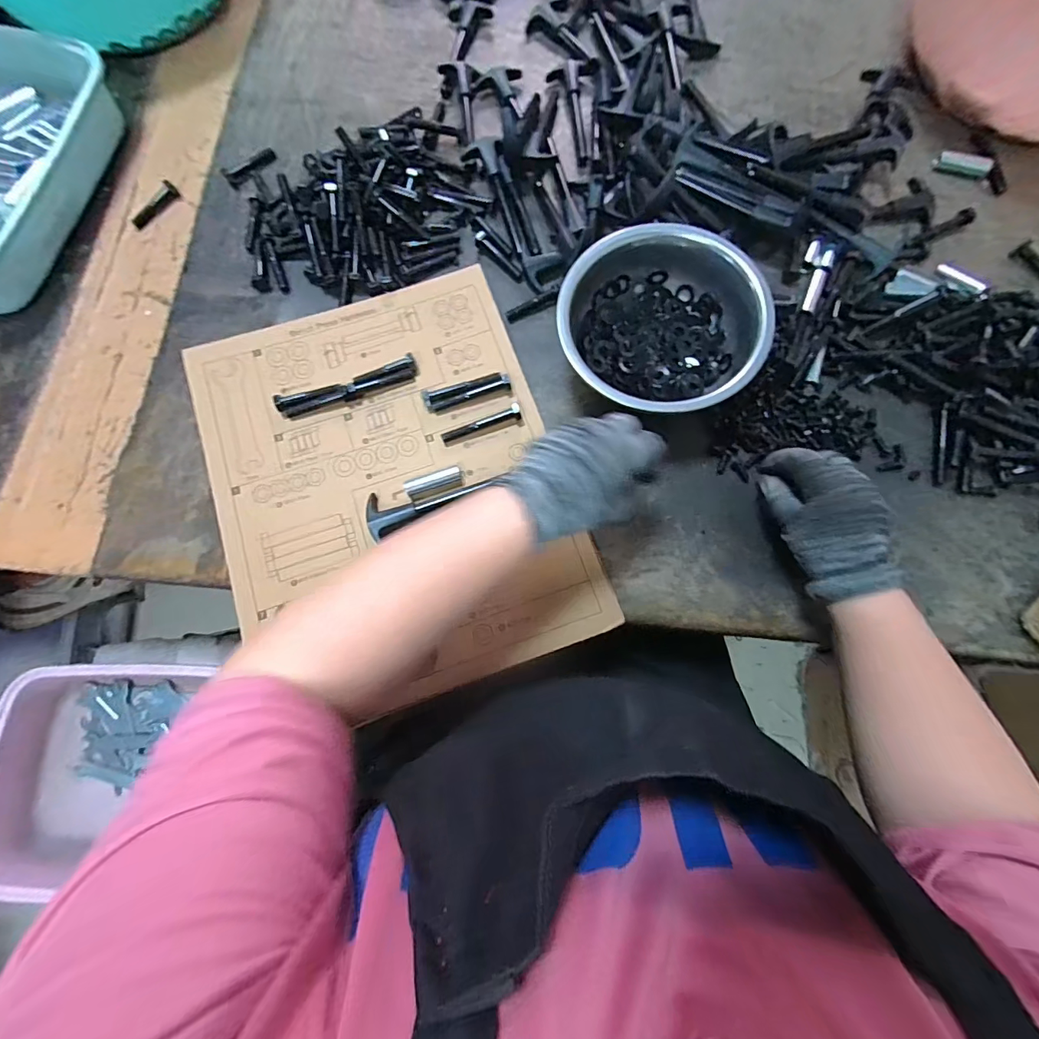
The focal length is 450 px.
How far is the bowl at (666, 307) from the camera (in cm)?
39.8
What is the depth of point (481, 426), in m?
0.403
